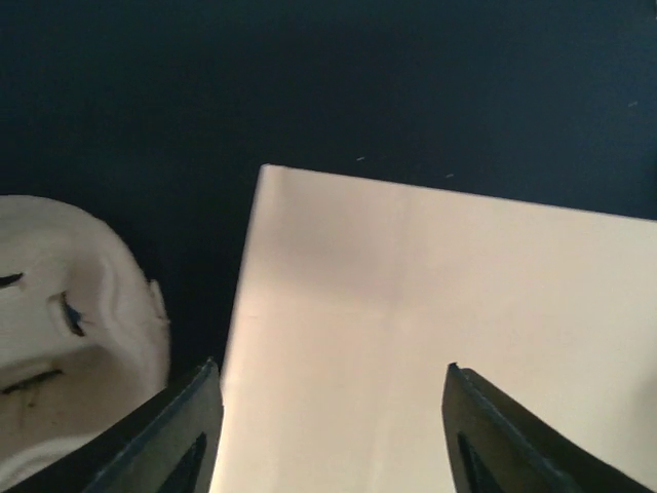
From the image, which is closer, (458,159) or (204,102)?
(204,102)

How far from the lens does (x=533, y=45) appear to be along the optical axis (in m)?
0.33

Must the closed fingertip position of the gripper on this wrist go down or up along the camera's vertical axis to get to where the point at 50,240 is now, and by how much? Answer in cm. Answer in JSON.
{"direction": "up", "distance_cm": 3.6}

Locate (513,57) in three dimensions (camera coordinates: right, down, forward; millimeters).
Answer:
(146, -153, 318)

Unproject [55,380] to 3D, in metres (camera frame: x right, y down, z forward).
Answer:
(-0.117, 0.056, 0.171)

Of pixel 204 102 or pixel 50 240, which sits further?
pixel 204 102

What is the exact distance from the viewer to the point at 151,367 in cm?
17.2

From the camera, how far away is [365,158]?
257mm

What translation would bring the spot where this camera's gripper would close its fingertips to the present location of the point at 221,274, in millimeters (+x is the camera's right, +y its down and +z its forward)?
(-59, -19, 122)

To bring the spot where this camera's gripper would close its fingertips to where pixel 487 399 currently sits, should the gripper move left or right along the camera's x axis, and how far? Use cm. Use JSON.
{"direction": "right", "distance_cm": 2.9}

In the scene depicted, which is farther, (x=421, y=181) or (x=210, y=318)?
(x=421, y=181)

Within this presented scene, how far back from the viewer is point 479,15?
0.30 m

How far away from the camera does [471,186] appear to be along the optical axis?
0.998ft

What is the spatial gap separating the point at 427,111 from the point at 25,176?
0.23m

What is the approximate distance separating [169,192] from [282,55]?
9.9 cm

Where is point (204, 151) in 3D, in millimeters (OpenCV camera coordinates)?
(-65, -51, 209)

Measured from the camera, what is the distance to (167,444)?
0.212 ft

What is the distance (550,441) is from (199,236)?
0.18 metres

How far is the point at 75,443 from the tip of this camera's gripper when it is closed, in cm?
11.8

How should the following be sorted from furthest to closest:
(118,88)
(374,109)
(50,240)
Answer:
(374,109)
(118,88)
(50,240)

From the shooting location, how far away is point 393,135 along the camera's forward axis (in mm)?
266

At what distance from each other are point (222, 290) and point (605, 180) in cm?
38.4

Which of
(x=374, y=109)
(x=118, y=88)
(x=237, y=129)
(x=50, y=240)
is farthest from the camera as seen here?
(x=374, y=109)

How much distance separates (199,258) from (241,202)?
0.122 feet

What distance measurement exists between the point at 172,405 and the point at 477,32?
325 millimetres

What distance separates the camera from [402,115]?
0.27m

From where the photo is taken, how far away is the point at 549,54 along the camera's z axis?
34.0 cm
